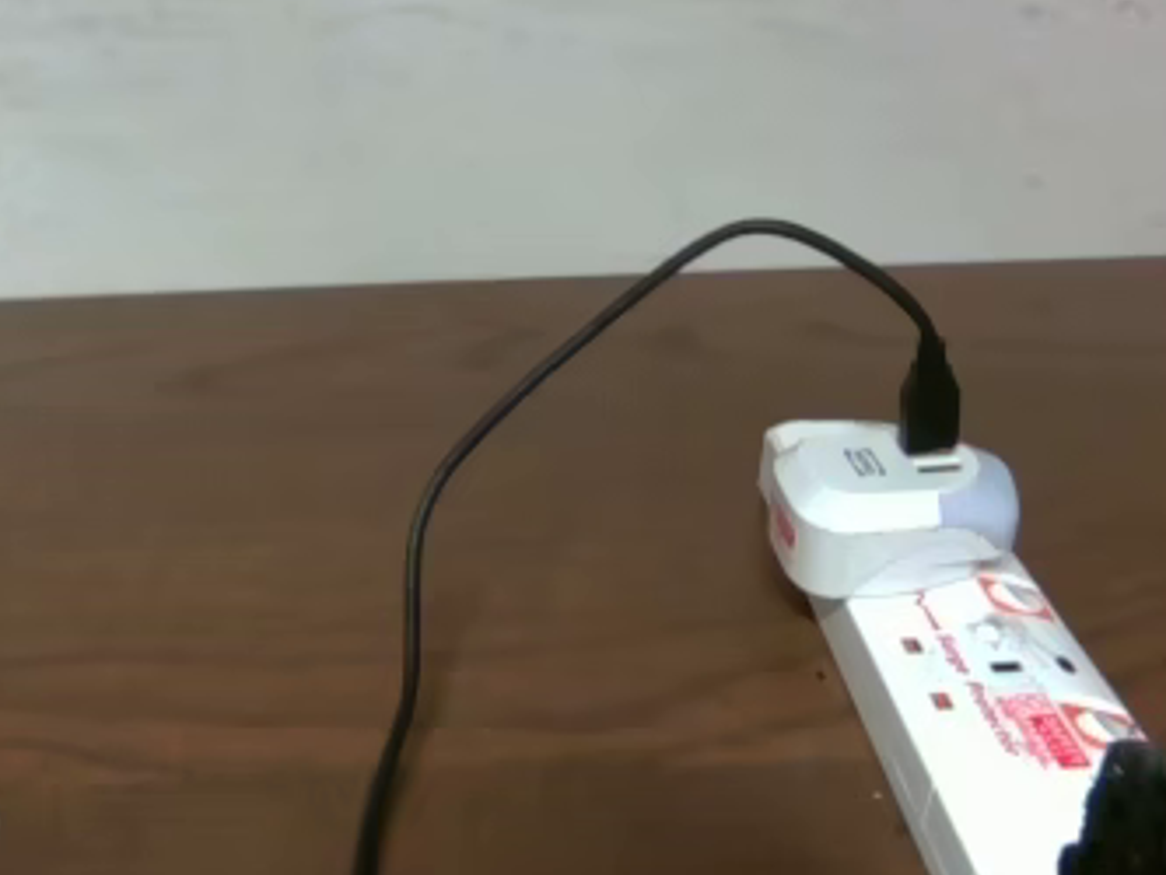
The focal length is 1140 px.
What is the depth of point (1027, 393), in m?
0.493
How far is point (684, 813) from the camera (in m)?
0.306
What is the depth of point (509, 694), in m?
0.349
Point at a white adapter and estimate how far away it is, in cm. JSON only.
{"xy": [992, 708], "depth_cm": 29.9}
